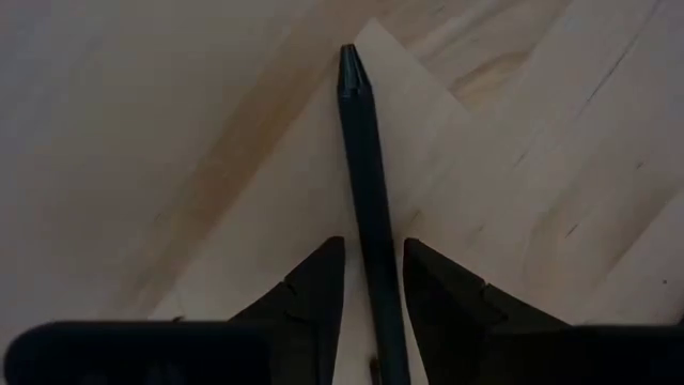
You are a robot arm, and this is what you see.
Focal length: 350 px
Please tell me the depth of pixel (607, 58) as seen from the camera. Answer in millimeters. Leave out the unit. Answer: 120
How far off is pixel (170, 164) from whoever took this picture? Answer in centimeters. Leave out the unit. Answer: 9.3
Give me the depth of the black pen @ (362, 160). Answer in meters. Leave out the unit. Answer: 0.100
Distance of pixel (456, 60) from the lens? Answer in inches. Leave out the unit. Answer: 4.2
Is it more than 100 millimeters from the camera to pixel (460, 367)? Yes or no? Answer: No
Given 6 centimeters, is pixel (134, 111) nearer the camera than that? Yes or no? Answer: No
